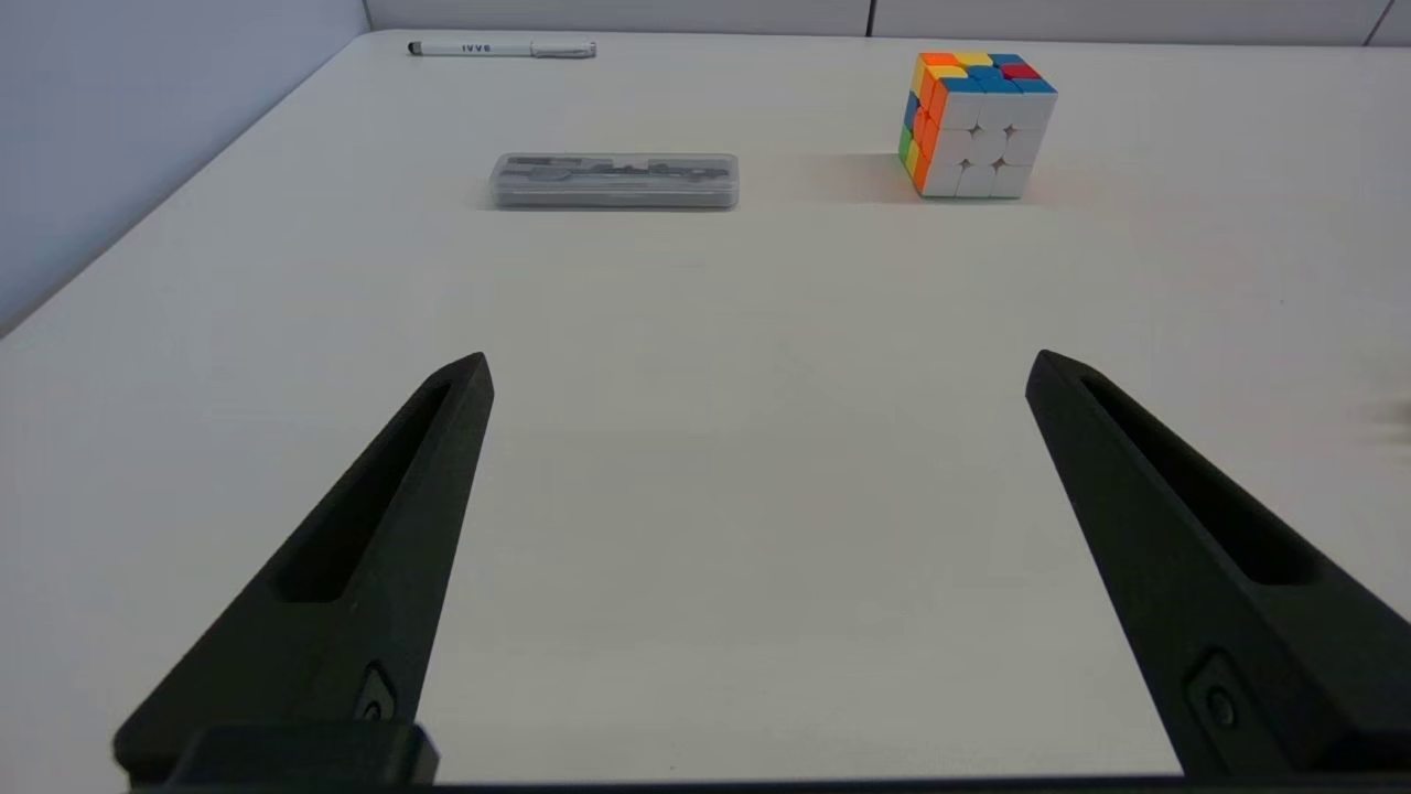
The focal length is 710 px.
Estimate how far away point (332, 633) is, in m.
0.07
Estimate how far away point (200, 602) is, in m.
0.19
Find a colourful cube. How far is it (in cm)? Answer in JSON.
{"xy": [982, 97], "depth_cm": 33.7}
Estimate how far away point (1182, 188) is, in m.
0.39
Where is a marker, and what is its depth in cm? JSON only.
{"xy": [423, 47], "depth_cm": 54.4}
